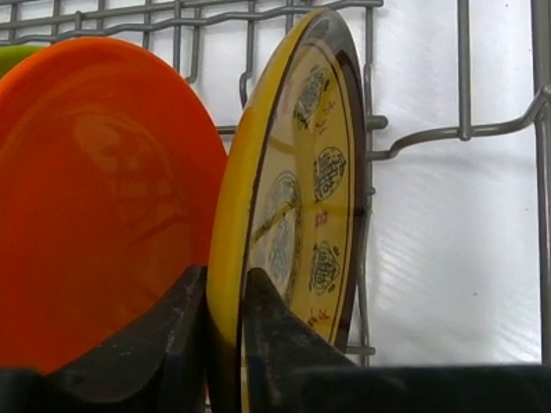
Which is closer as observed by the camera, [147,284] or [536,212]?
[147,284]

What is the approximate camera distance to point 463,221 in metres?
0.238

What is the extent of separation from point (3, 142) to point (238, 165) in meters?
0.069

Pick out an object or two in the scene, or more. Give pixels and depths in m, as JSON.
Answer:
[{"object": "yellow-brown patterned plate", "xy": [308, 185], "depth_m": 0.199}, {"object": "orange plate", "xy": [79, 212], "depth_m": 0.171}]

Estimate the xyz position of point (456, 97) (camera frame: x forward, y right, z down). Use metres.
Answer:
(0.247, 0.081, -0.049)

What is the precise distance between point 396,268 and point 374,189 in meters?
0.036

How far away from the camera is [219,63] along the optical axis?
0.276 meters

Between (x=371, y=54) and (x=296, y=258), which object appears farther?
(x=371, y=54)

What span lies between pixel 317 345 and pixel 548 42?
20.2cm

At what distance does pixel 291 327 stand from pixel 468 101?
174mm

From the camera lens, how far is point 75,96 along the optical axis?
0.167m

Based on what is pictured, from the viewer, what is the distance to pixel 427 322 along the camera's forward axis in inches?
9.21

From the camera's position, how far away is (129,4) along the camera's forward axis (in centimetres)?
29.4

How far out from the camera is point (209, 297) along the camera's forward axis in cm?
11.4

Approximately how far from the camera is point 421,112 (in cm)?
24.9

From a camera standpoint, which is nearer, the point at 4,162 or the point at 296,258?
the point at 4,162

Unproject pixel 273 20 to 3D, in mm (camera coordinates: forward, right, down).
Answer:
(273, -1, -93)

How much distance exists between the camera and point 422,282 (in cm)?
23.7
